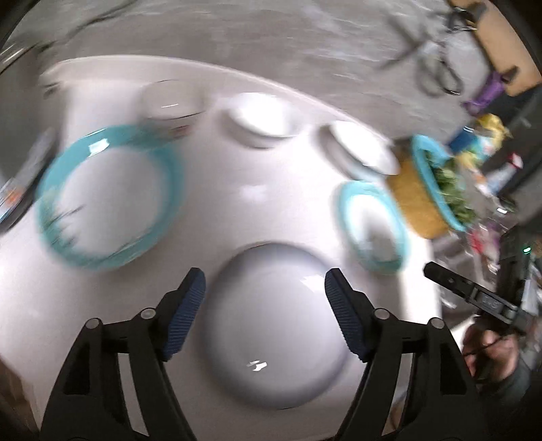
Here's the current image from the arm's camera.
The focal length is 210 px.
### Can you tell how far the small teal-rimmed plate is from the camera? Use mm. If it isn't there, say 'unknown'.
353 mm

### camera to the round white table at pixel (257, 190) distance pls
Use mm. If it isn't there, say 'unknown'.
287 mm

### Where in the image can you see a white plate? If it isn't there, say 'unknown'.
(274, 326)

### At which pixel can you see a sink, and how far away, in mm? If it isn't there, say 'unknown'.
unknown

